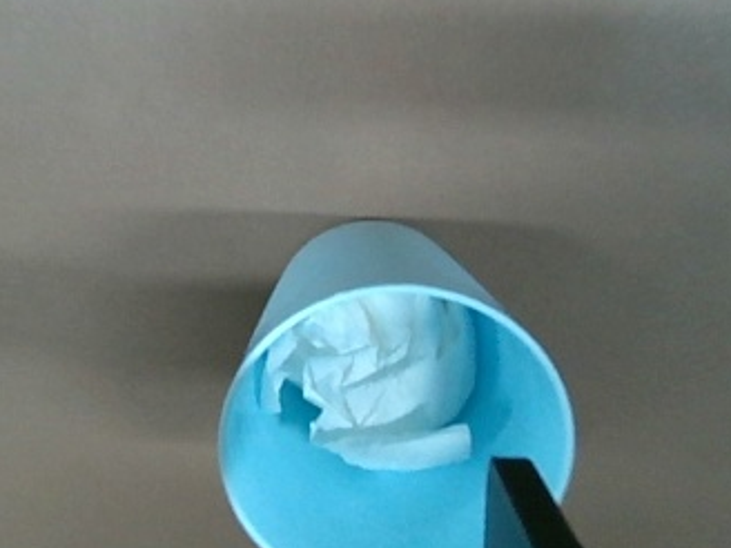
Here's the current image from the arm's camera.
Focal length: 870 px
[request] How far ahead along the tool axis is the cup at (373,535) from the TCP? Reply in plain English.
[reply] Only counting the approach direction, the cup at (373,535) is forward of the fingertip plane by 4.4 cm.
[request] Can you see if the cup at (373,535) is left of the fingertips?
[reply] nope
